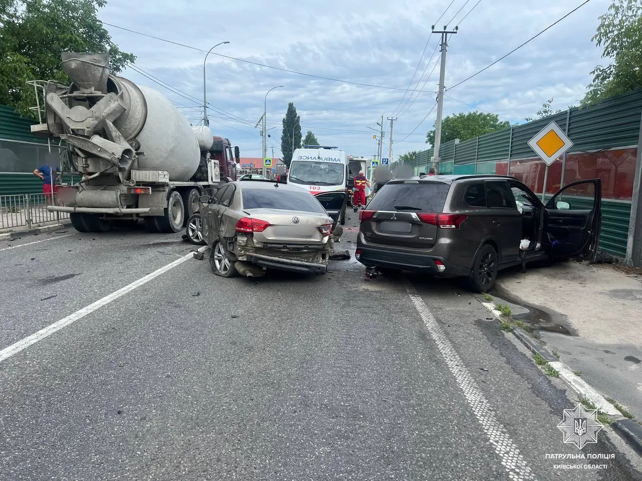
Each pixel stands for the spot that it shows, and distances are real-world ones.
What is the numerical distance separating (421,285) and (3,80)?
17.5m

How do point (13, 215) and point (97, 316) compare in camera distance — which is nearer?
point (97, 316)

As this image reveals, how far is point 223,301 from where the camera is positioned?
21.2 ft

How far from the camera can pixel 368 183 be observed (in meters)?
24.1

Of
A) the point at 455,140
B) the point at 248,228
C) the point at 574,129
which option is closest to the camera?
the point at 248,228

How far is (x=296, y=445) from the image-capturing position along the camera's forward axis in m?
3.10

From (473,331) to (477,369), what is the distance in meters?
1.17

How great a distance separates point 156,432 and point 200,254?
6.29 metres

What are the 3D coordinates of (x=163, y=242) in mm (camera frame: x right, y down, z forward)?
(-3775, 54, 11492)

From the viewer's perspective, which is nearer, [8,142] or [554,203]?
[554,203]

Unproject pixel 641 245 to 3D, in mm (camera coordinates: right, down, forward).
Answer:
(5960, 89, 8938)

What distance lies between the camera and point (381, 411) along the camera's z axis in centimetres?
360

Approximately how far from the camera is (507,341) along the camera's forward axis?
5.30 meters

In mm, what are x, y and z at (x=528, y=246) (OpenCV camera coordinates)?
(3687, 102, 8516)

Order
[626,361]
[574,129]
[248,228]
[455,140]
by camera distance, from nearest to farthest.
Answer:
[626,361]
[248,228]
[574,129]
[455,140]

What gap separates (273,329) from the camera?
535 centimetres

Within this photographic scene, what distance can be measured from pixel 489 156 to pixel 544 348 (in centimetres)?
1744

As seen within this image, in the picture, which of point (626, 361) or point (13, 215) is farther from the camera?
point (13, 215)

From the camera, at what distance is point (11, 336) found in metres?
4.84

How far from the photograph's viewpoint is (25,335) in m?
4.88

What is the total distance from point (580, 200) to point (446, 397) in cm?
958

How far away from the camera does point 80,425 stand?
323 centimetres

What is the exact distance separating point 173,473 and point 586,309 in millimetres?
5914
